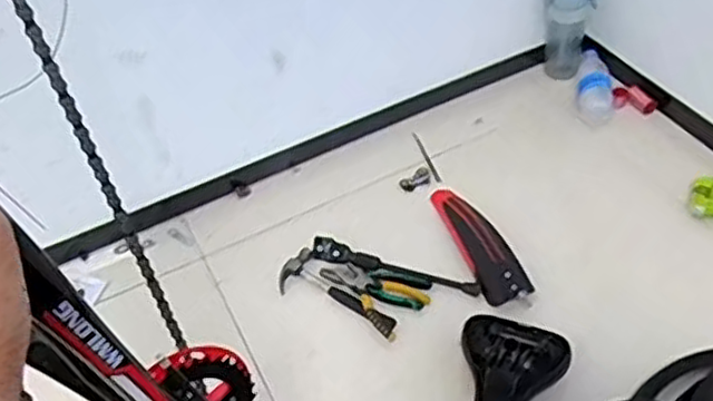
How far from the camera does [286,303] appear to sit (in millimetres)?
1240

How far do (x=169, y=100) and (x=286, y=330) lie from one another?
1.416 ft

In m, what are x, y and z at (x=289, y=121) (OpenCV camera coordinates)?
(-0.129, -0.151, 1.427)

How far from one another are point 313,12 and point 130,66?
392 mm

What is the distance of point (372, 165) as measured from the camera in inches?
59.39

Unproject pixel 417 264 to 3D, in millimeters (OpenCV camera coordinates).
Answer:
(106, 112, 1303)

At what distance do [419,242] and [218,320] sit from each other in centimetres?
37.5

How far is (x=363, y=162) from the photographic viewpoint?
1.51 m

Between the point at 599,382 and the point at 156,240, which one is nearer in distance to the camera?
the point at 599,382

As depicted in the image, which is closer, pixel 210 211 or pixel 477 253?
pixel 477 253

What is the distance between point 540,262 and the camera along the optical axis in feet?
4.27

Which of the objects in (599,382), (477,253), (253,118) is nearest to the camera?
(599,382)

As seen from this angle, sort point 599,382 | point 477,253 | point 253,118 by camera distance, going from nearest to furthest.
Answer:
point 599,382
point 477,253
point 253,118

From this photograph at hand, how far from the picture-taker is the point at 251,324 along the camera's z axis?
3.991 ft

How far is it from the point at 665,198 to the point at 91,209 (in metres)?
1.00

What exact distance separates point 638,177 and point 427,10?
1.869 ft

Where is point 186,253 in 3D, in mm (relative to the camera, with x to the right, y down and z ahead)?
(-298, 93, 1304)

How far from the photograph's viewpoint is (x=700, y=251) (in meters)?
1.23

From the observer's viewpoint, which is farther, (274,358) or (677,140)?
(677,140)

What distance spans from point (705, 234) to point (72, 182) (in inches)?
41.97

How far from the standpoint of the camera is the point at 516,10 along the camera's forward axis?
1.64 metres

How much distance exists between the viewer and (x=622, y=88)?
1.48 meters

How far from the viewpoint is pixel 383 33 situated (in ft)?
5.14
